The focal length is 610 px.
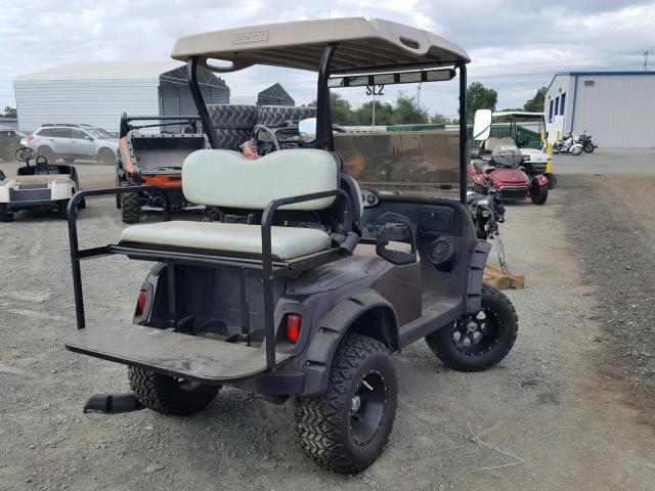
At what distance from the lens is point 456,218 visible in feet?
12.7

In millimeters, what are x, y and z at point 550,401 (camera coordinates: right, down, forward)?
(1320, 926, 3619)

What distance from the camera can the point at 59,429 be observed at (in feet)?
10.8

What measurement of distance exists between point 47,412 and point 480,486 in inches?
94.4

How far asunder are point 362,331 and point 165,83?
2883 centimetres

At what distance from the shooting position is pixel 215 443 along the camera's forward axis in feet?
10.3

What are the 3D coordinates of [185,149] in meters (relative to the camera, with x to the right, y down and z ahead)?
(-2.62, -1.77, 11.27)

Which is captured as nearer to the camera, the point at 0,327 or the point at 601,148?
the point at 0,327

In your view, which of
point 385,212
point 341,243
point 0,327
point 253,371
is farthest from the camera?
point 0,327

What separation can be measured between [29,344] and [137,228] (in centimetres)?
225

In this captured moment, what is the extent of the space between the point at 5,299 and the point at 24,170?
6.27 metres

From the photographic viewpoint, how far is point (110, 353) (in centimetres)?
254

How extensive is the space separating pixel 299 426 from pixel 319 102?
1.52m

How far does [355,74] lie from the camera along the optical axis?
4262mm

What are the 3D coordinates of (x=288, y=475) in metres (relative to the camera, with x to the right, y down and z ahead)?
(-0.18, 1.07, 2.84)

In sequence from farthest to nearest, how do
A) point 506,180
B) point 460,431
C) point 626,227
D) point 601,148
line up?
1. point 601,148
2. point 506,180
3. point 626,227
4. point 460,431

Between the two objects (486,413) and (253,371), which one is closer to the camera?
(253,371)

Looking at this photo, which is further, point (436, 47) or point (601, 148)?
point (601, 148)

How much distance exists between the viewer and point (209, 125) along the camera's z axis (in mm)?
3547

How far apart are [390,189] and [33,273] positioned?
15.1 feet

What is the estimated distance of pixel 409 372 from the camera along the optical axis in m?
4.02

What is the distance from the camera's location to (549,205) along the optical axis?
507 inches

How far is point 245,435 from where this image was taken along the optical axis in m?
3.22
